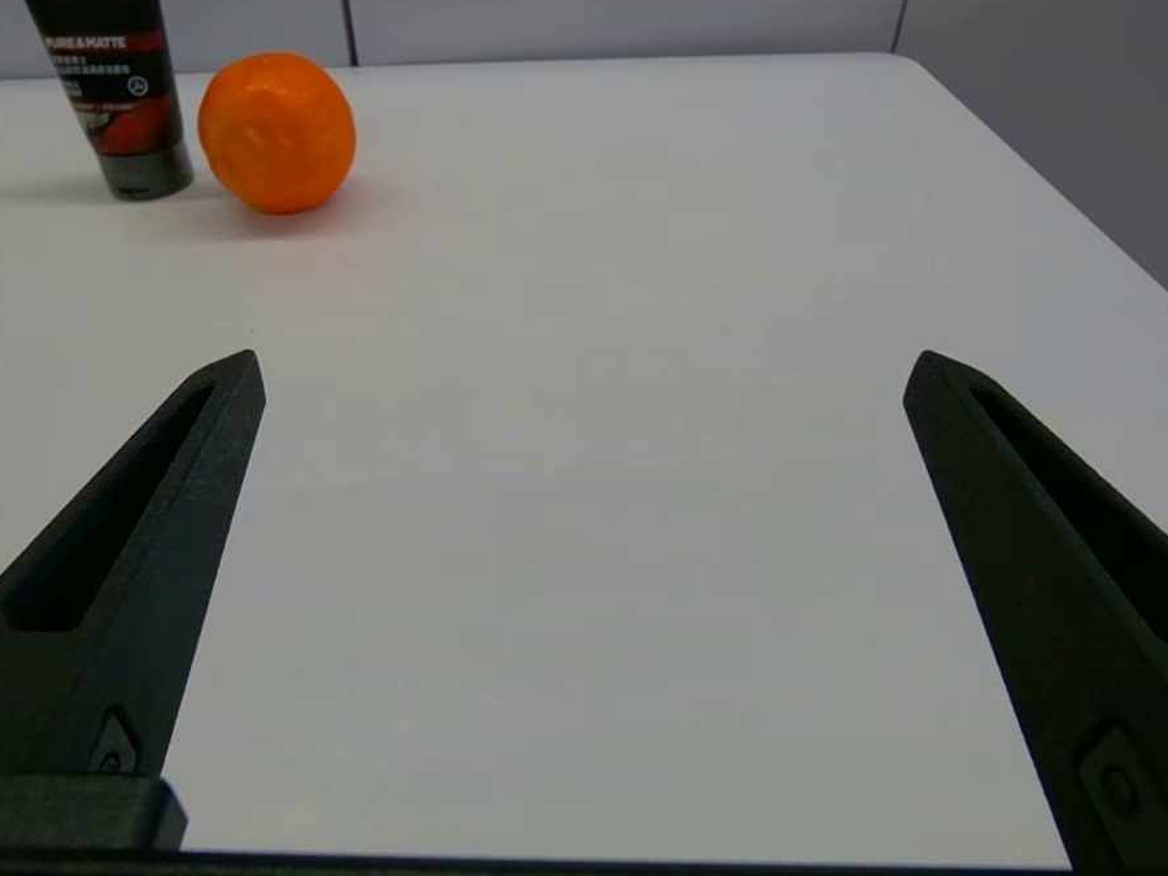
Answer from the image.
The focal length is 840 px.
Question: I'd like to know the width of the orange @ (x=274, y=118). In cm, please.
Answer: 7.3 cm

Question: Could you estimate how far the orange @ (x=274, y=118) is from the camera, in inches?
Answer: 15.2 in

